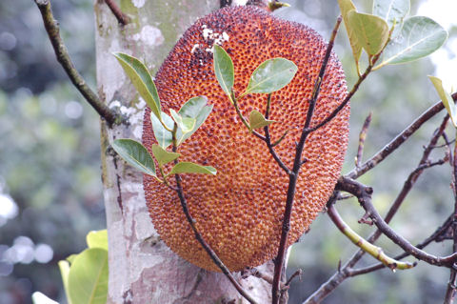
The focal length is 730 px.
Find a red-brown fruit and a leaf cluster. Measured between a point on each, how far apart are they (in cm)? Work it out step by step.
Red-brown fruit: pixel (238, 152), depth ≈ 115.3 cm
Leaf cluster: pixel (161, 127), depth ≈ 101.8 cm
Gap in the image plane ≈ 11.5 cm
Depth gap = 115.3 - 101.8 = 13.5 cm
Straight-line distance = √(gap in the image plane² + depth gap²) = √(11.5² + 13.5²) = 17.7 cm
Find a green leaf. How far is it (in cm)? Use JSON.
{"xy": [414, 41], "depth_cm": 99.8}
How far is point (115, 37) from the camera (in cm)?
144.8
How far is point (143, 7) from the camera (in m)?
1.45
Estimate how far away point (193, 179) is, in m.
1.16
